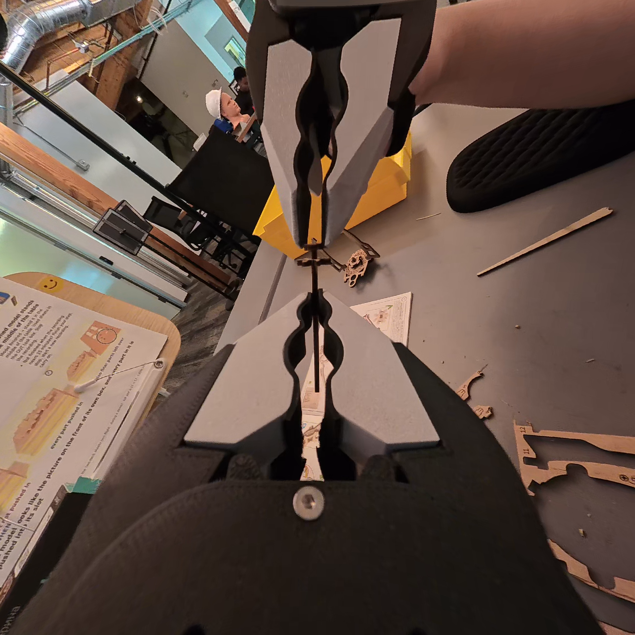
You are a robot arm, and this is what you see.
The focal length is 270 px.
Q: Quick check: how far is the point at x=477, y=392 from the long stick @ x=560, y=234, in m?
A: 0.158 m
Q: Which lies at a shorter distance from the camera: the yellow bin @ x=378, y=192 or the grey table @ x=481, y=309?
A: the grey table
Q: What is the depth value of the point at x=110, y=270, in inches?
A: 141.2 in
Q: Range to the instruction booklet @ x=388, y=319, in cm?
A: 32.1 cm
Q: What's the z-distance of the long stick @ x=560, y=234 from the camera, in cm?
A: 23.5 cm
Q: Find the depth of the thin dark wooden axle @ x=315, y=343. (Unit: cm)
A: 15.1 cm
